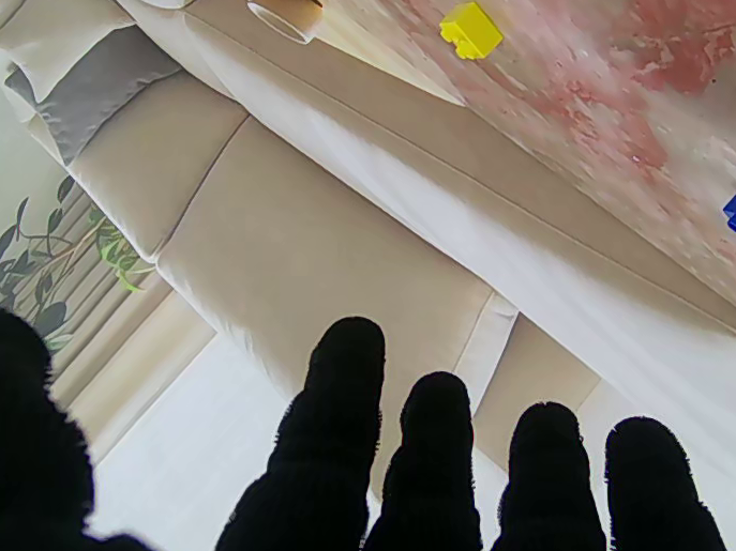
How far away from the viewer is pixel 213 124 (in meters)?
0.724

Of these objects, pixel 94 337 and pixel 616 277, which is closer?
pixel 616 277

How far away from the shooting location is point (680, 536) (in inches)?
4.26

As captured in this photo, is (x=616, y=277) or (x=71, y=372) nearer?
(x=616, y=277)

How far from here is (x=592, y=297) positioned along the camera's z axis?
1.679 feet

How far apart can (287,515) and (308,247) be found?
0.533 metres

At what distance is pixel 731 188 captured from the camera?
11.97 inches

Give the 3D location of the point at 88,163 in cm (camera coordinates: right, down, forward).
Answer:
(-35.2, -14.3, 74.7)

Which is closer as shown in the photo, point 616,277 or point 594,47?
point 594,47

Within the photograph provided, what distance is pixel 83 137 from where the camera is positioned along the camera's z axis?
0.766m

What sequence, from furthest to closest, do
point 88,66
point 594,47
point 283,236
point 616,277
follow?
point 88,66 > point 283,236 > point 616,277 > point 594,47

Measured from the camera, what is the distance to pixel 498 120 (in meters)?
0.536

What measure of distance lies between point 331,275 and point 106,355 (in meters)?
0.281

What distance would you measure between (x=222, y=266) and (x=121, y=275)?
13.5 centimetres

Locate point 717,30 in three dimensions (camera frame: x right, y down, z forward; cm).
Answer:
(13.0, -9.1, 20.9)

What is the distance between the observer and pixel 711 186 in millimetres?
317

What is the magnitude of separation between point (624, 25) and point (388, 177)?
0.362 metres

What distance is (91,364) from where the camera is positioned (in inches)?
26.62

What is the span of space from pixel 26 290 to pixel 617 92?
71.4cm

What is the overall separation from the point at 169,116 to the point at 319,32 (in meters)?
0.218

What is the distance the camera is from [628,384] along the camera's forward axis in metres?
0.488

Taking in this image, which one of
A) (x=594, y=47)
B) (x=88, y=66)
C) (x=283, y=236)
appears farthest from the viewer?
(x=88, y=66)

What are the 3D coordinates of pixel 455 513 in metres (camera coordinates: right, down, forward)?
(0.017, 0.044, 0.110)
